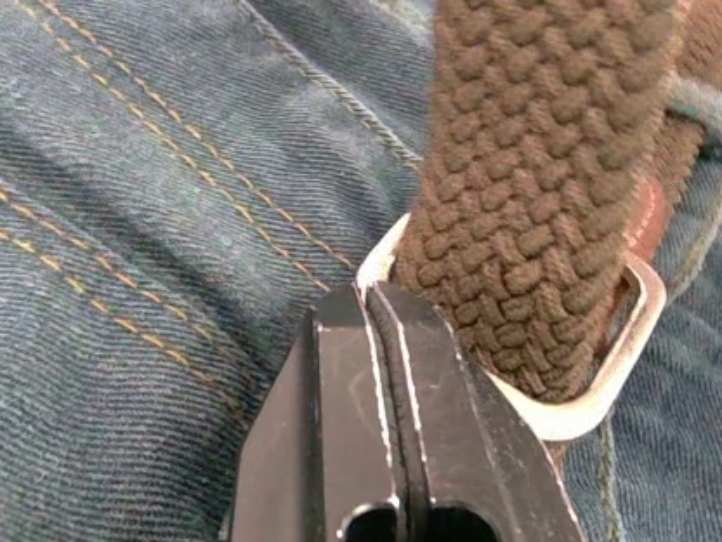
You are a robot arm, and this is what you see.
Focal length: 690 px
distance camera the braided strap located at column 545, row 110
Round it.
Answer:
About 8 centimetres.
Compute the depth of the surface at column 363, row 280 in camera coordinates. Round it.
Answer:
About 9 centimetres.
I'd like to know how much farther the surface at column 318, row 167 is than the surface at column 98, row 374 from where the camera is. Round it.
Answer:
About 4 centimetres.
